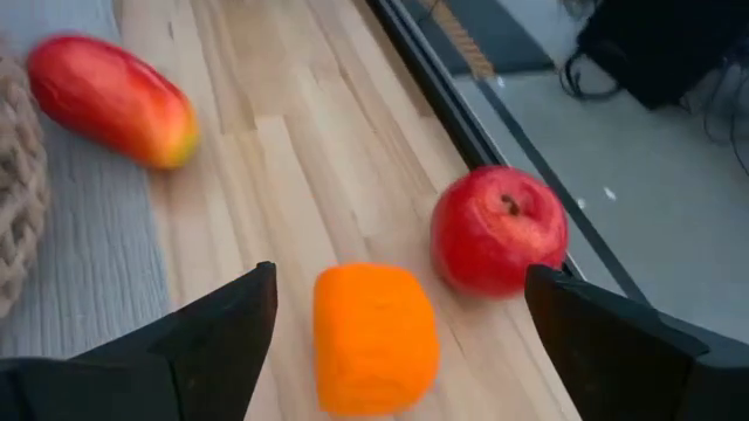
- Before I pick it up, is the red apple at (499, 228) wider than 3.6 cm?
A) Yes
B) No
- A
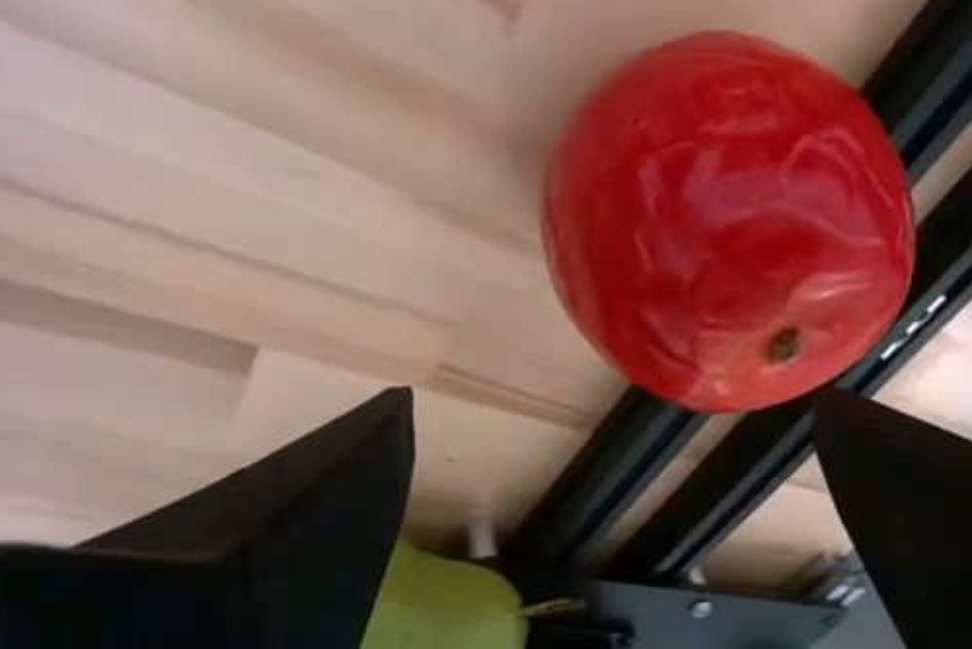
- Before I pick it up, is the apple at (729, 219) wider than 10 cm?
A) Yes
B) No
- B
